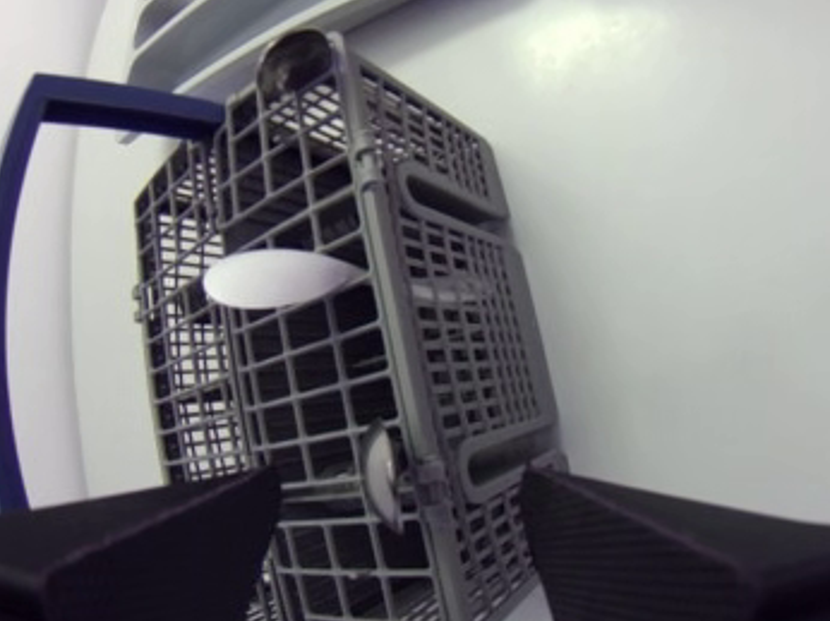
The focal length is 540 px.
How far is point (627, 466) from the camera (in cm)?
22.6
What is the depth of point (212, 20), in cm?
37.2
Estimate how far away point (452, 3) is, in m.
0.280
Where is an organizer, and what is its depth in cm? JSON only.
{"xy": [339, 171], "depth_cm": 17.6}
